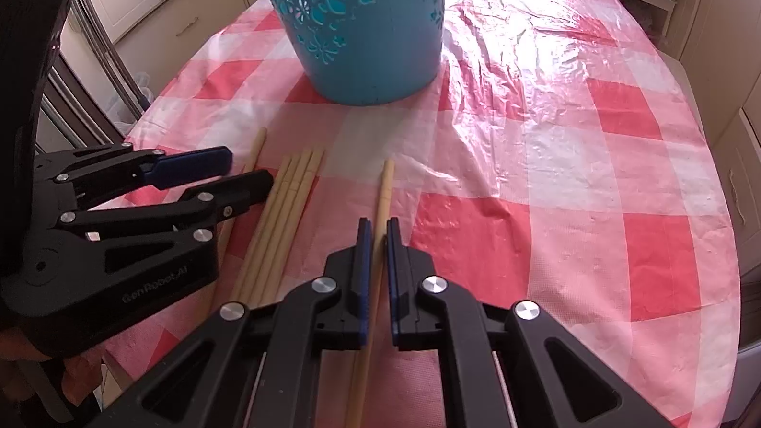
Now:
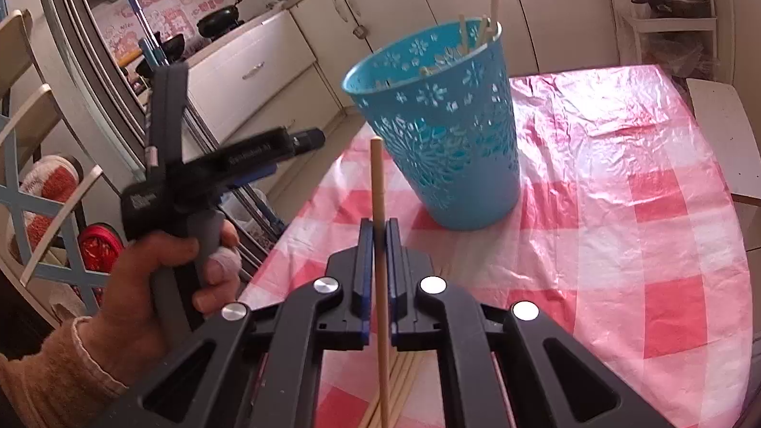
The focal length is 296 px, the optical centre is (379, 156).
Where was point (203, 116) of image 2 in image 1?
[100, 12]
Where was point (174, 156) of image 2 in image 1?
moved
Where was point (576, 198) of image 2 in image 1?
[519, 85]
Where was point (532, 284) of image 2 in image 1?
[458, 187]
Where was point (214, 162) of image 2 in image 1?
moved
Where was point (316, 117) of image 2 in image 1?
[221, 16]
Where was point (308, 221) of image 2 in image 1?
[169, 100]
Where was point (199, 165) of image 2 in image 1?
moved
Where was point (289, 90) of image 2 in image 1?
out of view
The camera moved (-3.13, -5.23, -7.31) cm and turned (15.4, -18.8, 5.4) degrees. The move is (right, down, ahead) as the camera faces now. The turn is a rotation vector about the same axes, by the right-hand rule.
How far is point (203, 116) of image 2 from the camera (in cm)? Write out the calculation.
Same point in image 1: (100, 12)
Lens distortion: too large to triangulate
Estimated depth ≈ 102.6 cm
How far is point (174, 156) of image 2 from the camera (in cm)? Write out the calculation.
Same point in image 1: it moved, so can't triangulate
Estimated depth ≈ 15.1 cm
